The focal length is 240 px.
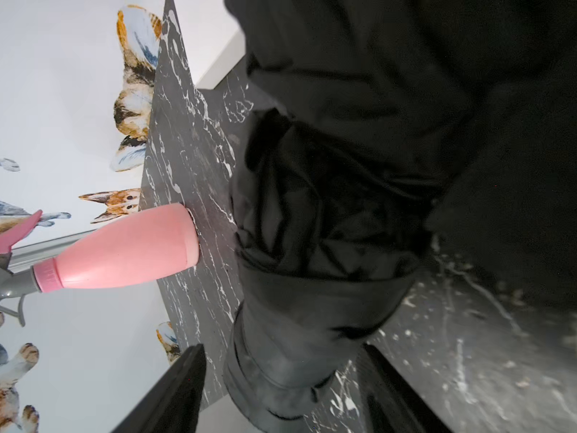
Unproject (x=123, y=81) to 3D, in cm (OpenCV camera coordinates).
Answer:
(-21.4, -16.2, 30.9)

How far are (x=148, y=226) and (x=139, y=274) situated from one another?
0.051m

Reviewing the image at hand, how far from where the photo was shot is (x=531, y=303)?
8.1 centimetres

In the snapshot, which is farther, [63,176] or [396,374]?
[63,176]

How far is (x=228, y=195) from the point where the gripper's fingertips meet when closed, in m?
0.149

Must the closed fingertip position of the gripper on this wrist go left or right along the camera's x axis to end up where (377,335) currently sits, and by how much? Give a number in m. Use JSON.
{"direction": "right", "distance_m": 0.049}

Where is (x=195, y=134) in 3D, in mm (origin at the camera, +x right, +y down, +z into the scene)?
(-91, -75, 237)

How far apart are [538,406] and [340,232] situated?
94 mm

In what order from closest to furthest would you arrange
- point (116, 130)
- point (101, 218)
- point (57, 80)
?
point (57, 80), point (116, 130), point (101, 218)

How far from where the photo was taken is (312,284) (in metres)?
0.072

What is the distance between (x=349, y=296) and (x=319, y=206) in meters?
0.025

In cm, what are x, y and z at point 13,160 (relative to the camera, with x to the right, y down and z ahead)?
(-38.9, -7.4, 33.1)

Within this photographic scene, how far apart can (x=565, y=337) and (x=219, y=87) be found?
220 millimetres

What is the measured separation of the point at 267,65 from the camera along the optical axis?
6.3cm

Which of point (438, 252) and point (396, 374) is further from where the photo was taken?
point (438, 252)

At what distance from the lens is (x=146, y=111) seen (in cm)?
36.3

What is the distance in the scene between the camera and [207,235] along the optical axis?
274mm

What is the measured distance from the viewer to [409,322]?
11.4 centimetres

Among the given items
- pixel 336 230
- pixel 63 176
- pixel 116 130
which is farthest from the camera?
pixel 63 176

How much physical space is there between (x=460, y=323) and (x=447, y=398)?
37mm

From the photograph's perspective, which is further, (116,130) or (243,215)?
(116,130)

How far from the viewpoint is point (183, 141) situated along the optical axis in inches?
10.44

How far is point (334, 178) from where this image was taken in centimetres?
7.1

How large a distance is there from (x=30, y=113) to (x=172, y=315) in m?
0.412

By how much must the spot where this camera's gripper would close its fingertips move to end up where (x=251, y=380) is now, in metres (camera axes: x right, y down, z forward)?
(-0.018, 0.029, 0.032)

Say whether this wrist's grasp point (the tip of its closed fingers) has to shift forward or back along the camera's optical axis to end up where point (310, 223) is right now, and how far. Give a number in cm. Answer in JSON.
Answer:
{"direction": "back", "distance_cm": 2.4}

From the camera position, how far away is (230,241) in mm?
233
